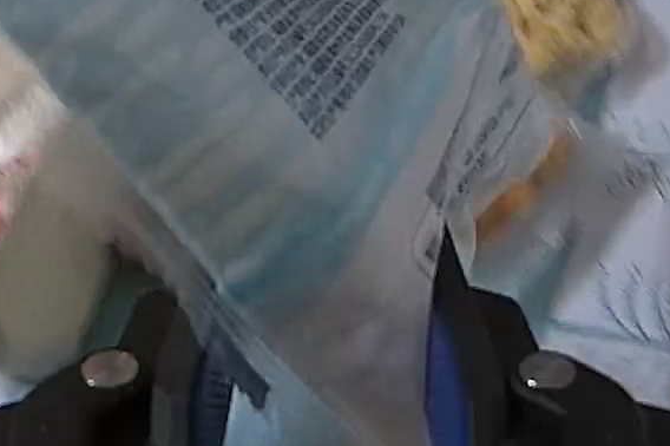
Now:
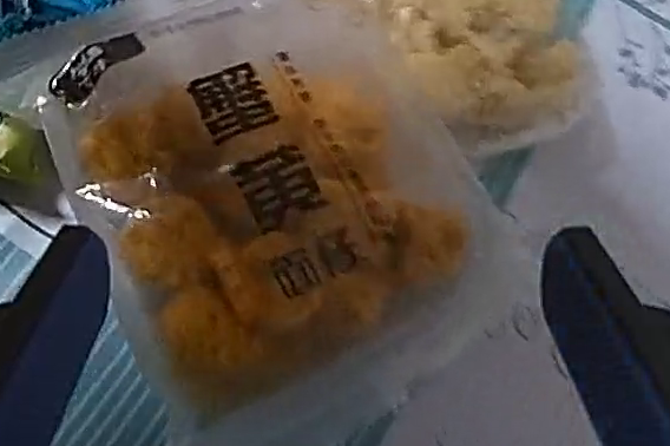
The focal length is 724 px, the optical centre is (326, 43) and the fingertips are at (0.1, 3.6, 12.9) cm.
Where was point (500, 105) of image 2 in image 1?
[573, 55]
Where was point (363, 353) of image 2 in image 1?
[527, 222]
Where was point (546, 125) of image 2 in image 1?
[609, 55]
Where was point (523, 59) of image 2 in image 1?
[581, 17]
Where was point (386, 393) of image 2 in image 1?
[549, 244]
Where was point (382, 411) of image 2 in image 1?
[552, 256]
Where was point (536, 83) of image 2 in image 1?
[595, 30]
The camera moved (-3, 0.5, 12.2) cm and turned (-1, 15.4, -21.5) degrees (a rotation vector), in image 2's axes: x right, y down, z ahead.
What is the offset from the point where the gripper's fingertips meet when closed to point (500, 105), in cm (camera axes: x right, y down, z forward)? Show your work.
In image 1: (573, 55)
Lens distortion: too large to triangulate
Depth by eye ≈ 19.3 cm
Right of the camera ≈ 4.8 cm
Down from the camera ≈ 1.7 cm
Offset = (right, down, depth) - fingertips = (4.8, 1.7, 19.3) - (0.1, 3.6, 12.9) = (4.7, -1.9, 6.4) cm
Between the fingers? no
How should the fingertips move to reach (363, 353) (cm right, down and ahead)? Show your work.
In image 1: (527, 222)
Lens distortion: large, but it has little effect on this depth
Corrected for the turn = (527, 222) rotated by (1, -15.4, 21.5) degrees = (257, 228)
Disparity in y = 228 - 353 = -125 px
Pixels from centre = 228 - 43 = 185 px
Depth = (focal length · move down - pixels from centre · move ahead) / disparity = (724 · 0.5 - 185 · 12.2) / (-125) = (362 - 2257) / (-125) = -1895 / (-125) = 15.2 cm
Right of the camera ≈ 0.8 cm
Down from the camera ≈ 7.0 cm
Offset = (right, down, depth) - fingertips = (0.8, 7.0, 15.2) - (0.1, 3.6, 12.9) = (0.7, 3.4, 2.3) cm
Between the fingers? no
